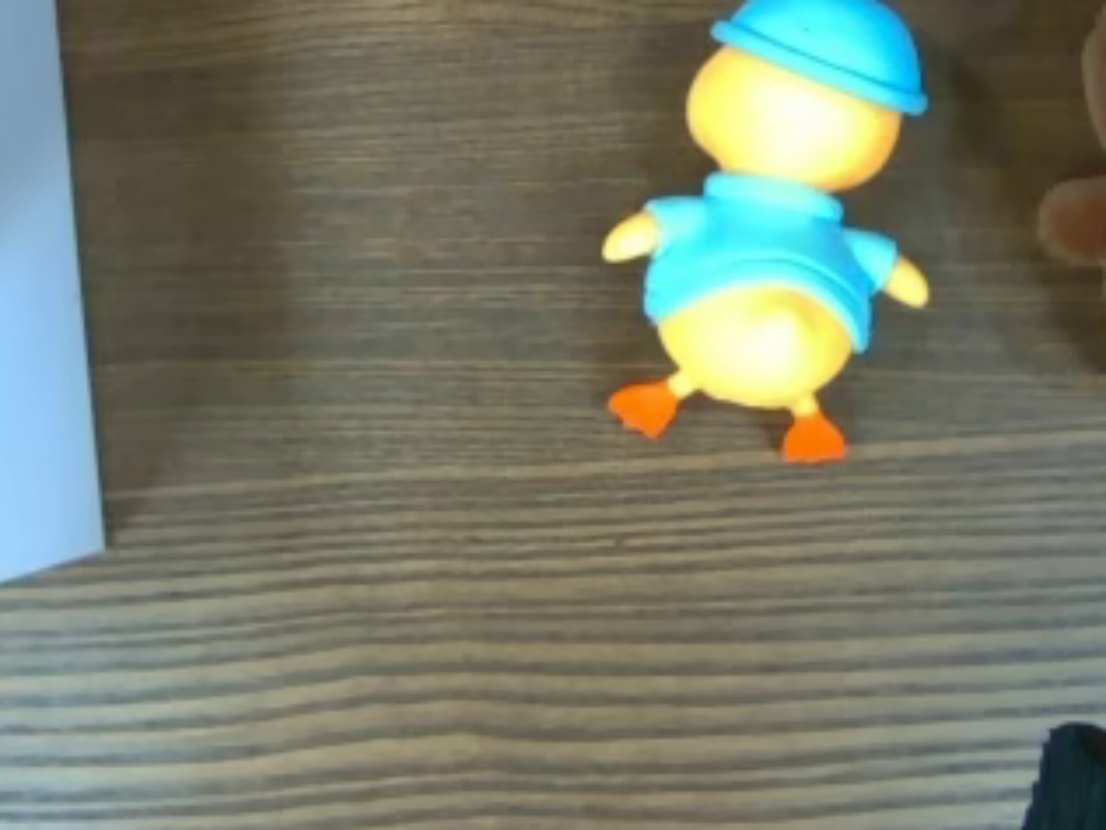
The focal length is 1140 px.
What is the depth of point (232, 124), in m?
0.318
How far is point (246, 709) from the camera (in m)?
0.310
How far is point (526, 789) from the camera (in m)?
0.304
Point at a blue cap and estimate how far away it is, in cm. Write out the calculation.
Position in the image: (806, 22)
Opposite edges: (746, 0), (918, 68)
Apparent span = sqrt((918 - 746)^2 + (68 - 0)^2) = 185 px
Real span: about 4.3 cm
Depth = focal length * real span / apparent span = 1140 * 4.3 / 185 = 26.5 cm
